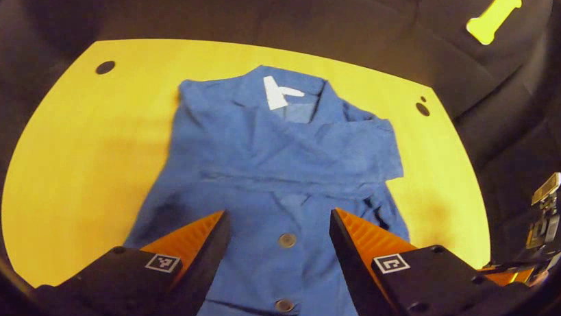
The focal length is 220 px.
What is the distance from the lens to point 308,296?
25.6cm

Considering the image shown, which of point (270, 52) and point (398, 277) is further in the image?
point (270, 52)

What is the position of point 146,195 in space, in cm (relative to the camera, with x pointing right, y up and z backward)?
(-21.0, -7.2, -29.5)

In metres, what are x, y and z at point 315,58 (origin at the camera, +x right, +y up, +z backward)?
(0.096, 0.303, -0.530)

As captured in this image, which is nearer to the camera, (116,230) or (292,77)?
(116,230)

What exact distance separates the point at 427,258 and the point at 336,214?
7.9 centimetres

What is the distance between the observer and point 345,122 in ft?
1.425

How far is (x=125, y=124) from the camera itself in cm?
33.1

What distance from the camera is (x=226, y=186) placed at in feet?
1.055

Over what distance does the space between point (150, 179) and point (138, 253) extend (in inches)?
10.63

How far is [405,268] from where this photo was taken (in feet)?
0.234

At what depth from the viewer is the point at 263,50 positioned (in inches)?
19.70

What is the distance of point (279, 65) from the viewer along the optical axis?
1.588ft

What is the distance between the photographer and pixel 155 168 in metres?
0.319

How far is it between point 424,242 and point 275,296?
0.350m

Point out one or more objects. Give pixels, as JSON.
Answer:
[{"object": "yellow wooden counter", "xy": [81, 160]}, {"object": "blue buttoned shirt", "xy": [279, 188]}]

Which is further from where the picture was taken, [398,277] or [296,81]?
[296,81]

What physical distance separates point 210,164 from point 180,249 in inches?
9.39
